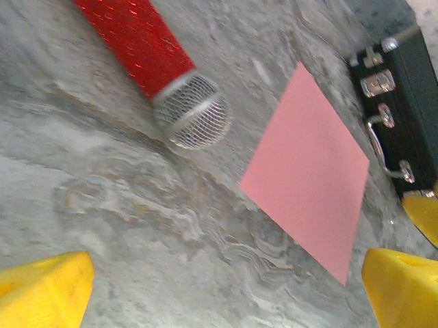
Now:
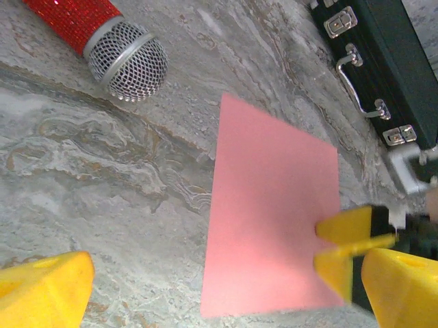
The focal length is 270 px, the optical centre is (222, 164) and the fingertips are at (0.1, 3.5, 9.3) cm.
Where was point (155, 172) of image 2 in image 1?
[195, 219]
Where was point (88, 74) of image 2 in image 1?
[150, 116]
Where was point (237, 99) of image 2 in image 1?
[276, 149]
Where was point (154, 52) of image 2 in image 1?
[221, 109]
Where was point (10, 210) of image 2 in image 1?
[59, 249]
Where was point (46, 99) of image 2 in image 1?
[108, 137]
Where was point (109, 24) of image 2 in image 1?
[184, 77]
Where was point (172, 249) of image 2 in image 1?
[201, 300]
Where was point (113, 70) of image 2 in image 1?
[182, 123]
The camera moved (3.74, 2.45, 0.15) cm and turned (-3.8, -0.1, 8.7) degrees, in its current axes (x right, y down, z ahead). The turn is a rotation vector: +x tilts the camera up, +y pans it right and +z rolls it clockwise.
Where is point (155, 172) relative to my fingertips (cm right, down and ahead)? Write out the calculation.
Same point in image 1: (195, 219)
Lens distortion: small
Without the rotation = (195, 219) rotated by (3.8, 0.1, -8.7) degrees = (203, 204)
Disparity in x = 203 - 155 = 48 px
Pixels from centre = 203 - 222 = -19 px
Depth = (focal length * move right - pixels from centre * move ahead) / disparity = (270 * 3.74 - (-19) * 0.15) / 48 = (1009.8 - (-2.85)) / 48 = 1012.65 / 48 = 21.1 cm
Right of the camera = (x - centre x) * depth / focal length = (155 - 222) * 21.1 / 270 = -5.2 cm
Down from the camera = (y - centre y) * depth / focal length = (172 - 164) * 21.1 / 270 = 0.6 cm
Offset = (right, down, depth) - fingertips = (-5.2, 0.6, 21.1) - (0.1, 3.5, 9.3) = (-5.3, -2.9, 11.8) cm
Between the fingers? no
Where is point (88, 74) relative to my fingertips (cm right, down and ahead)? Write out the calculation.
Same point in image 1: (150, 116)
Lens distortion: small
Without the rotation = (150, 116) rotated by (3.8, 0.1, -8.7) degrees = (142, 109)
Disparity in x = 142 - 88 = 54 px
Pixels from centre = 142 - 222 = -80 px
Depth = (focal length * move right - pixels from centre * move ahead) / disparity = (270 * 3.74 - (-80) * 0.15) / 54 = (1009.8 - (-12)) / 54 = 1021.8 / 54 = 18.9 cm
Right of the camera: about -9.5 cm
Down from the camera: about -6.4 cm
Offset = (right, down, depth) - fingertips = (-9.5, -6.4, 18.9) - (0.1, 3.5, 9.3) = (-9.6, -9.9, 9.6) cm
Between the fingers? no
